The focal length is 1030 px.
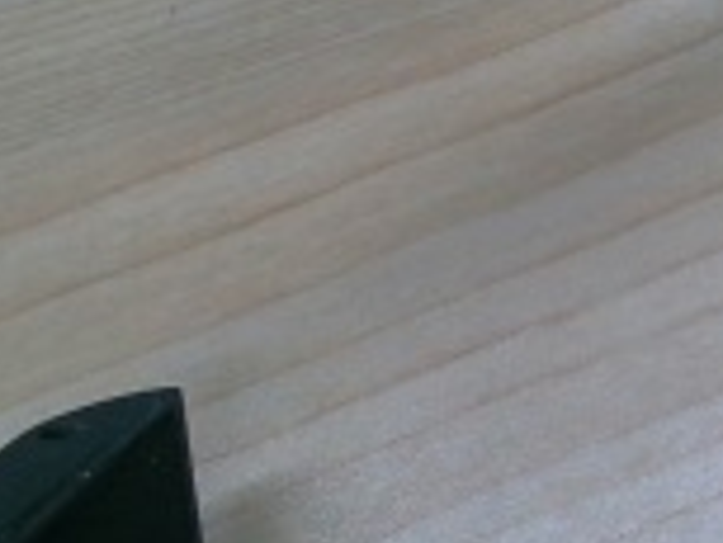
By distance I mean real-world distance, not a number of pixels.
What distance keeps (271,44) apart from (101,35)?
0.66 inches

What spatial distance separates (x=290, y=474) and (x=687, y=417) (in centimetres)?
3.1

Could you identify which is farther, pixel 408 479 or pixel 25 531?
pixel 408 479

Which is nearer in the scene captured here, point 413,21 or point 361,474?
point 361,474

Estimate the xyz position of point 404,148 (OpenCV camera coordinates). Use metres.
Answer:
(0.004, -0.011, 0.095)

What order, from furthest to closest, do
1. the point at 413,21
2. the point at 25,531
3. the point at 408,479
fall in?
1. the point at 413,21
2. the point at 408,479
3. the point at 25,531

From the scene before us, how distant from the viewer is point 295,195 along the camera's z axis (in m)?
0.09

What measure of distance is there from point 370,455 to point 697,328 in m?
0.03

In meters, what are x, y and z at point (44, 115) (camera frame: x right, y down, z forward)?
(-0.028, -0.014, 0.103)

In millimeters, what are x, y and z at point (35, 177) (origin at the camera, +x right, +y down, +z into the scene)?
(-28, -8, 100)

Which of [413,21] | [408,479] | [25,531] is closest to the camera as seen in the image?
[25,531]

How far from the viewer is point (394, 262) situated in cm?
8.8

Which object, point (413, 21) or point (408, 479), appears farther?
point (413, 21)

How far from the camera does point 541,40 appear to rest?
0.324 ft

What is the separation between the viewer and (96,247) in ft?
0.31

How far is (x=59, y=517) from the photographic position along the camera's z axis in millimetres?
54

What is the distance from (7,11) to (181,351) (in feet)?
0.14

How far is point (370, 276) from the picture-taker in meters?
0.09

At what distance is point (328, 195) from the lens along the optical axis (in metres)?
0.09

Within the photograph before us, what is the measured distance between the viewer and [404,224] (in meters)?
0.09

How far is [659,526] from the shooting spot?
0.236 ft

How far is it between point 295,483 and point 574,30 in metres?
0.05
